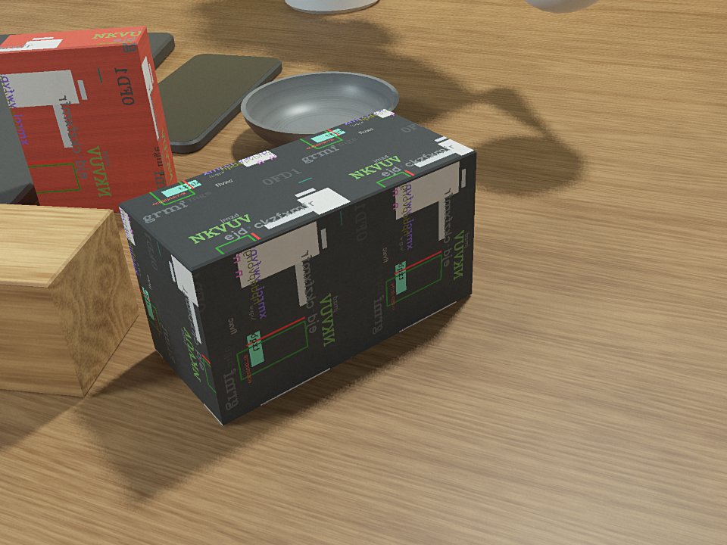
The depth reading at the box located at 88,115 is 413 mm.
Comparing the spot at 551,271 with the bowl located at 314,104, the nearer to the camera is the spot at 551,271.
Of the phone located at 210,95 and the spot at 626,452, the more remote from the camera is the phone located at 210,95.
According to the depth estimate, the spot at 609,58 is 603 mm from the camera.
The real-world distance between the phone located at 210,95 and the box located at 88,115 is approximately 156 mm.
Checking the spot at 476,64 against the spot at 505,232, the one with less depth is the spot at 505,232.
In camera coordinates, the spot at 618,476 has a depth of 277 mm.
